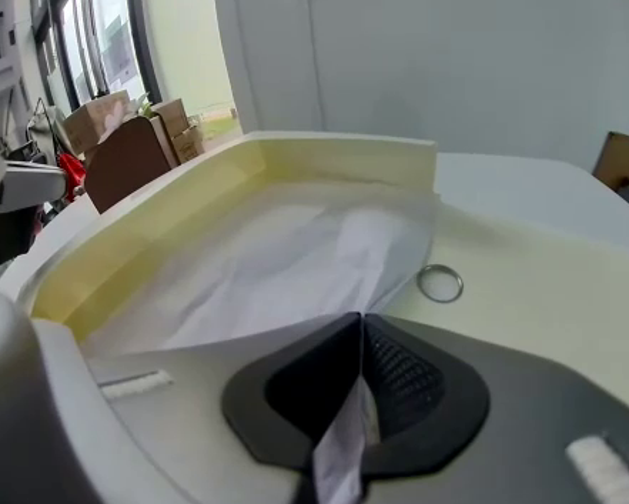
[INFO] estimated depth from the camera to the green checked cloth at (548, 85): Not in frame.
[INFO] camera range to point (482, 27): 318 millimeters.
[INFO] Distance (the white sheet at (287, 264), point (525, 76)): 974 millimeters.
